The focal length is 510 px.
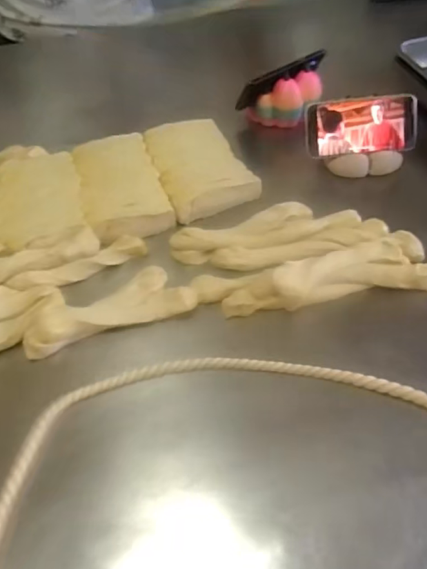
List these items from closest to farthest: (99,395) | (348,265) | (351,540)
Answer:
(351,540) < (99,395) < (348,265)

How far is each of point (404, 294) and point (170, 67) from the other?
95.8 cm

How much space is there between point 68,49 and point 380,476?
45.95 inches

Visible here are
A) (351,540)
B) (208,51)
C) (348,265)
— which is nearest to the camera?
(351,540)

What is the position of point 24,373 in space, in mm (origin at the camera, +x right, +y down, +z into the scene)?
(-201, 95, 544)

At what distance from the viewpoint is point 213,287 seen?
0.575 meters

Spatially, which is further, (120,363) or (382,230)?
(382,230)

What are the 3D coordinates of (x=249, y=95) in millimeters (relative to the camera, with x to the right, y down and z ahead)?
(57, -294, 805)

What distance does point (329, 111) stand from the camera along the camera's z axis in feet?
2.371

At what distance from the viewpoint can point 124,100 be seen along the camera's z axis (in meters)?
1.323

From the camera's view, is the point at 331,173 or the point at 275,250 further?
the point at 331,173

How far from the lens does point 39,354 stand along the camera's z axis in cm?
54.6

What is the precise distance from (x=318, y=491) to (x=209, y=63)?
112.1 cm

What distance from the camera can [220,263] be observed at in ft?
2.015

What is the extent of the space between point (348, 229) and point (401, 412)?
0.243 meters

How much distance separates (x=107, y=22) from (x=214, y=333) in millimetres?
941

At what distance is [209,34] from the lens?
123.5 centimetres

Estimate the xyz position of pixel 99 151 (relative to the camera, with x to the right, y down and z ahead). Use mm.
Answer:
(-163, -191, 748)

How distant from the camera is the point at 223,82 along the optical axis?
1301 mm

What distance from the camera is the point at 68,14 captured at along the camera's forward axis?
117.5 cm

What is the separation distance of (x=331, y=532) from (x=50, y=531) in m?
0.235

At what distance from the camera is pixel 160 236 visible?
0.677 m

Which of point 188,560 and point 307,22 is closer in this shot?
point 188,560
